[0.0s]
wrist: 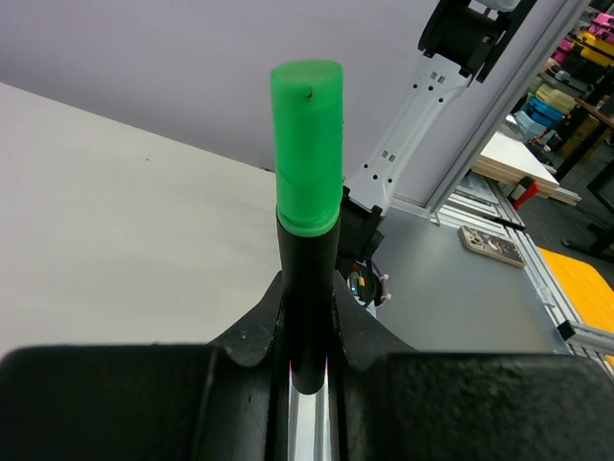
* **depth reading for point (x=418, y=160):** 79.3cm.
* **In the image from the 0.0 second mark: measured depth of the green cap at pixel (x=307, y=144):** 7.6cm.
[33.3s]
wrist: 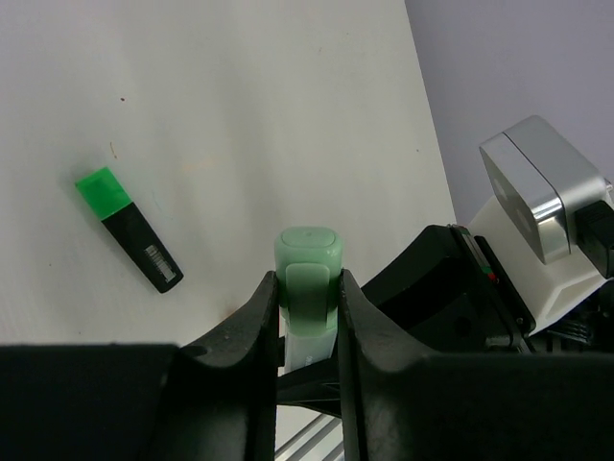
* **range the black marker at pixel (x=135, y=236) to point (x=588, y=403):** 29.9cm.
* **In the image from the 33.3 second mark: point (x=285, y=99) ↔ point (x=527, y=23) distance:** 47.7cm.
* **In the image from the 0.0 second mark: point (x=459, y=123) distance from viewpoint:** 74.0cm.
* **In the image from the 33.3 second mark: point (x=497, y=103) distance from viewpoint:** 68.0cm.
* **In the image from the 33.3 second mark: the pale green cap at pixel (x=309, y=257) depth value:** 12.9cm.
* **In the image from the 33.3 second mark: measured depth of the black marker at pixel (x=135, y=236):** 28.5cm.
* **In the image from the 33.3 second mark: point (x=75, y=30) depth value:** 28.7cm.
